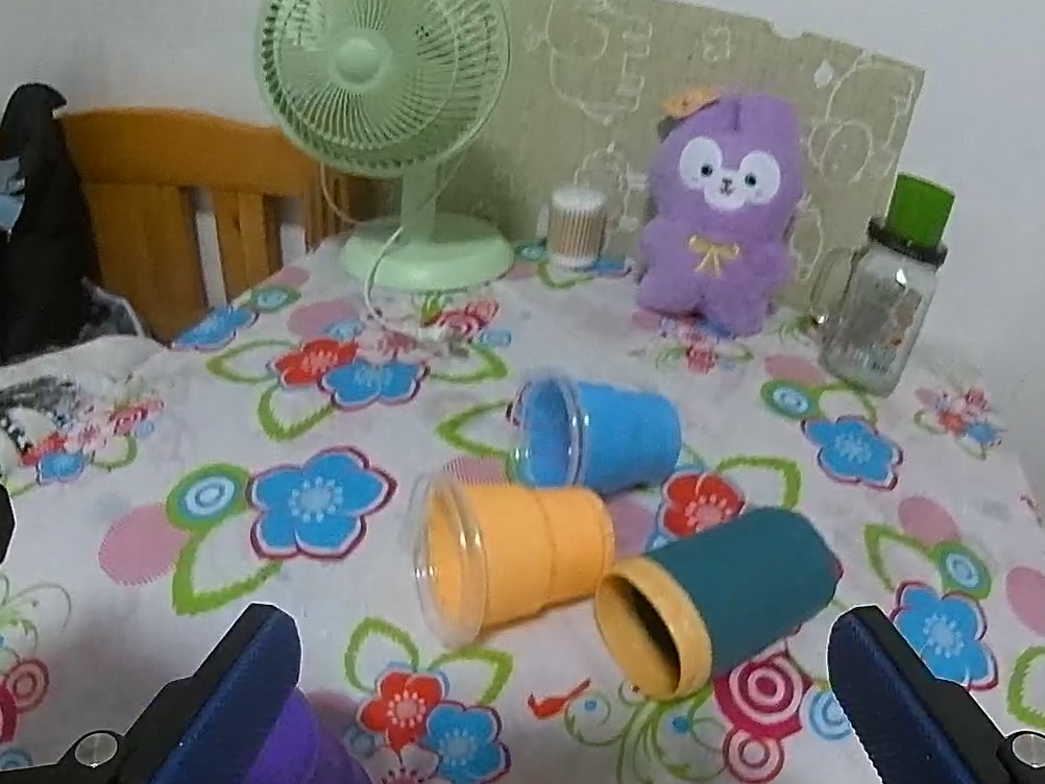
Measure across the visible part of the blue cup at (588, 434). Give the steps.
True size ~ 9.7 cm
Edges: (519, 426), (681, 446)
Size in pixels = sqrt((681 - 519)**2 + (446 - 426)**2) = 163 px
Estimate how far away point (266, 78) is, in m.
0.44
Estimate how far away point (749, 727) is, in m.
0.26
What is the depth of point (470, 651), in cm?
28.2
